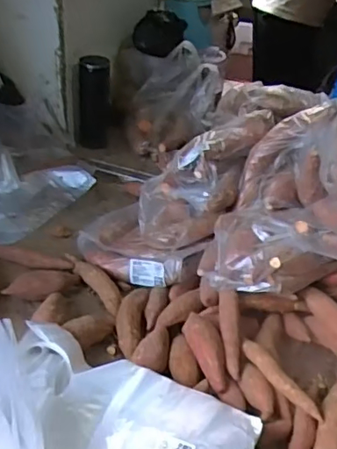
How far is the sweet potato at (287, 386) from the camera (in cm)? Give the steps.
Edges: (244, 340), (321, 424)
True span ≈ 14.2 cm
Span in pixels = √((321 − 244)² + (424 − 340)²) = 114 px
Focal length ≈ 550 px
Depth = focal length × true span ÷ span in pixels = 550 × 14.2 ÷ 114 = 68.5 cm
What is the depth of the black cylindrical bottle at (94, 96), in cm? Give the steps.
Edges: (94, 55), (94, 148)
True span ≈ 20.2 cm
Span in pixels = 148 − 55 = 93 px
Depth = focal length × true span ÷ span in pixels = 550 × 20.2 ÷ 93 = 119.5 cm
